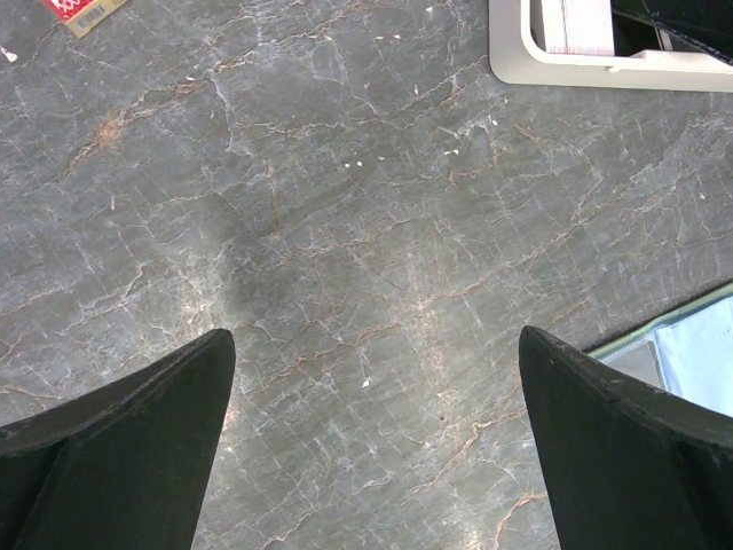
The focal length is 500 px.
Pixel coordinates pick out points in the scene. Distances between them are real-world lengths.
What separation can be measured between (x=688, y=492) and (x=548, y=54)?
0.237 m

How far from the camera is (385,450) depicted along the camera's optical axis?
31.1 cm

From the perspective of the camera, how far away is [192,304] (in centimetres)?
28.1

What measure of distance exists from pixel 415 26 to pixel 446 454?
0.871 feet

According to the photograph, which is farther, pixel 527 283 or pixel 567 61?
pixel 527 283

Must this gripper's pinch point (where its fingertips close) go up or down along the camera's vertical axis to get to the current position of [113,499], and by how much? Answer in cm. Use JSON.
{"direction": "down", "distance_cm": 1.8}

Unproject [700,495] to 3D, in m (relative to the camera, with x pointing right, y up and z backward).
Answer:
(0.044, -0.029, -0.064)

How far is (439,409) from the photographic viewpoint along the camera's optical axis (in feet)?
1.036

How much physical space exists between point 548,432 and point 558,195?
0.760 ft

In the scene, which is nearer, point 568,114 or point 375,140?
point 375,140

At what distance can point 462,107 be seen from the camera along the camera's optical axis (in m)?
0.301

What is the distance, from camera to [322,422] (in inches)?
11.87

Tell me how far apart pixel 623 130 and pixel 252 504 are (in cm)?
33.7

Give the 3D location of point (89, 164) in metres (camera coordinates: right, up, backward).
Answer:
(-0.146, 0.058, -0.265)

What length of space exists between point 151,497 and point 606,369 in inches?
3.82

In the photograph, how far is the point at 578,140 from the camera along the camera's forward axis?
0.318 meters

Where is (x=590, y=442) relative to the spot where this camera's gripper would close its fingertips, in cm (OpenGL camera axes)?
(4.2, -1.4, 5.2)

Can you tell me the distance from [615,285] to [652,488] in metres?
0.289

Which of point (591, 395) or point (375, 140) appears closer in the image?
point (591, 395)

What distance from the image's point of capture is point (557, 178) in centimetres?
31.8

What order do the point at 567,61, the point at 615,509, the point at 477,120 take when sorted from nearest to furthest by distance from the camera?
the point at 615,509 → the point at 567,61 → the point at 477,120

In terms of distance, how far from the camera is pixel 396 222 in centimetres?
30.0

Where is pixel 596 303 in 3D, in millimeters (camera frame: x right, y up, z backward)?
(156, -19, -332)

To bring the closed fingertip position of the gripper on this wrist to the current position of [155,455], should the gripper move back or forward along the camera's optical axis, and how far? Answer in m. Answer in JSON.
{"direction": "back", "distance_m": 0.052}

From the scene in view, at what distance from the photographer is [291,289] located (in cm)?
29.1

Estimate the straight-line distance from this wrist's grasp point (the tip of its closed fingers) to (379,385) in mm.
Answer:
165

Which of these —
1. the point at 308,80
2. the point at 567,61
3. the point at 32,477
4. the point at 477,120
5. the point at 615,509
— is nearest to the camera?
the point at 32,477
